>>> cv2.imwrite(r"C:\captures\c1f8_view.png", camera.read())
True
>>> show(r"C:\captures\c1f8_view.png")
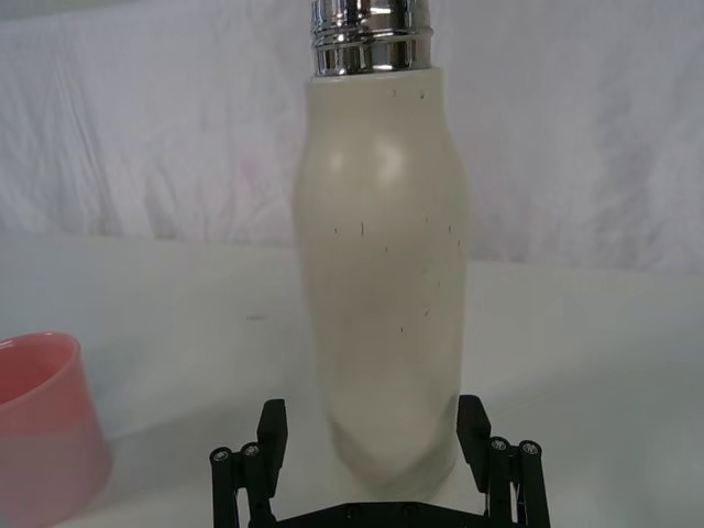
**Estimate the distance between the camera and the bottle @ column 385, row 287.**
It's about 5.5 inches away.

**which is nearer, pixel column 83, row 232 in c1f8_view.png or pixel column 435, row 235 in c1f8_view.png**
It's pixel column 435, row 235 in c1f8_view.png.

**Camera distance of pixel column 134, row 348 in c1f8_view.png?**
Somewhere near 14.8 inches.

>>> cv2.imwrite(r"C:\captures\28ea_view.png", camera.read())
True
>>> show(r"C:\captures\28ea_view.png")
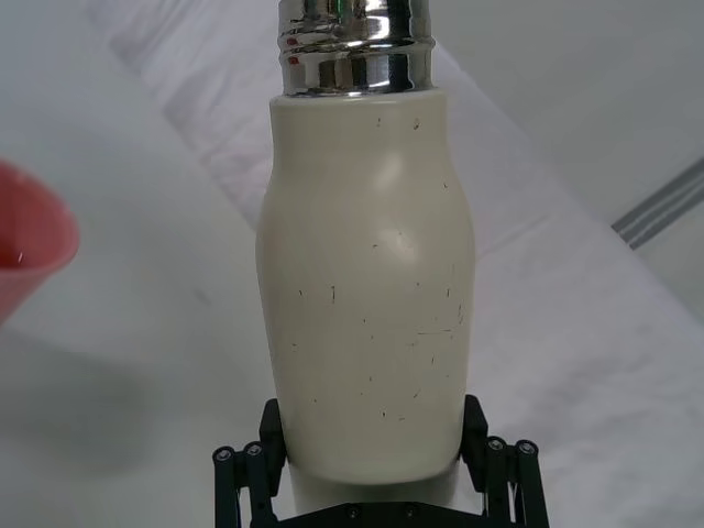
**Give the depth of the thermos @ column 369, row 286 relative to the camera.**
4.3 inches.

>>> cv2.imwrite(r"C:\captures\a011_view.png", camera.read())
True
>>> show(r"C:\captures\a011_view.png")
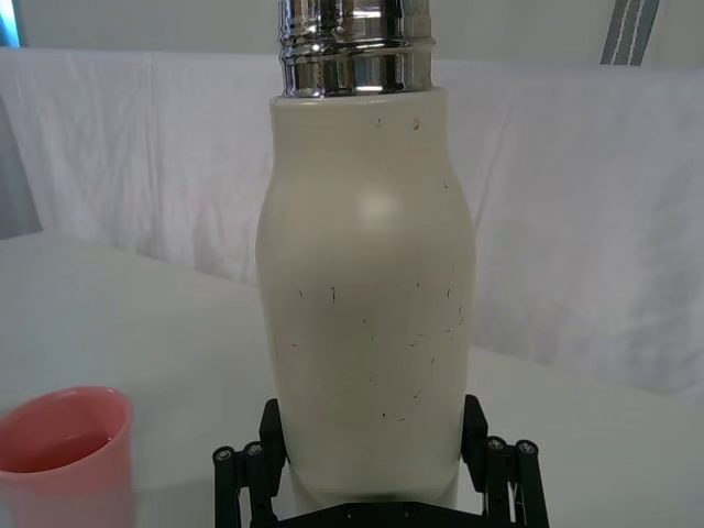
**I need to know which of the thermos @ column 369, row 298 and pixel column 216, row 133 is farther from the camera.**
My answer is pixel column 216, row 133.

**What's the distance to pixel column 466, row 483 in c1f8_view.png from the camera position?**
Its depth is about 9.1 inches.

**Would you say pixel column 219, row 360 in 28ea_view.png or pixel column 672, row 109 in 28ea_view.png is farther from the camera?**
Pixel column 672, row 109 in 28ea_view.png.

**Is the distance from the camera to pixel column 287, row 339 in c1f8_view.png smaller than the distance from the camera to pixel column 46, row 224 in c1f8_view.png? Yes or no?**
Yes

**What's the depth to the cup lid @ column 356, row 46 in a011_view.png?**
Close to 3.9 inches.

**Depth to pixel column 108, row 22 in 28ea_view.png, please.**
I'd say 24.9 inches.

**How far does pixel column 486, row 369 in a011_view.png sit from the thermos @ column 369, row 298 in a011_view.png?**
My estimate is 15.7 inches.

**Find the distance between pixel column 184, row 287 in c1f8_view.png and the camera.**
The depth is 18.9 inches.

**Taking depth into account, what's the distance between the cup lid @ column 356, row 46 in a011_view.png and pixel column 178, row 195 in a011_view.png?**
They're about 26.3 inches apart.

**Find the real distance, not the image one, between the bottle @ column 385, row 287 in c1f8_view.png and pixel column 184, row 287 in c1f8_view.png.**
Just about 15.5 inches.

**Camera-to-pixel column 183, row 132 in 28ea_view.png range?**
24.2 inches.

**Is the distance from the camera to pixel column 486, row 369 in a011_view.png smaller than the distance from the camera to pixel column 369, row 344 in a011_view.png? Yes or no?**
No

